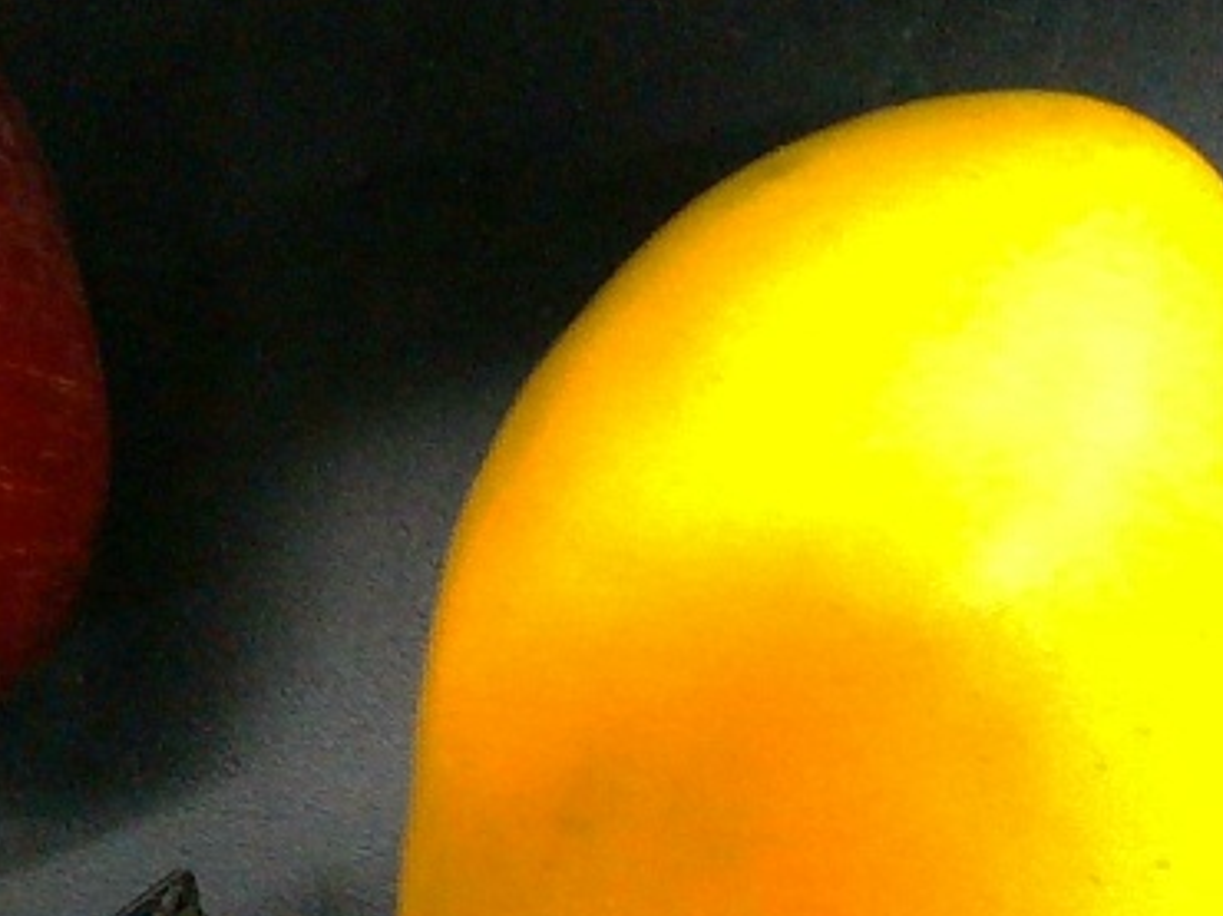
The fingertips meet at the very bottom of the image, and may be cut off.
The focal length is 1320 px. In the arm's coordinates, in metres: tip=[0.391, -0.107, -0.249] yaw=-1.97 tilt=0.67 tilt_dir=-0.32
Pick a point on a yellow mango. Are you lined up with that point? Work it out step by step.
Yellow mango: at (884, 795)
Where the gripper would land if lowered vertically: (722, 906)
Gap right in the image ~ 0.007 m
Gap up in the image ~ 0.008 m
Image right, in the arm's axes = (cos(yaw), sin(yaw)) = (cos(-1.97), sin(-1.97)) = (-0.389, -0.921)
Image up, in the arm's axes = (-sin(yaw), cos(yaw)) = (0.921, -0.389)
Move = gap right * image right + gap up * image up = 0.007 * (-0.389, -0.921) + 0.008 * (0.921, -0.389) = (0.005, -0.010) m
Target = tip + move = (0.391, -0.107) + (0.005, -0.010) = (0.396, -0.117) m
Distance to move = sqrt(0.005**2 + (-0.010)**2) = 0.011 m
Lined up (within 0.02 m)? 0.011 < 0.02, so yes
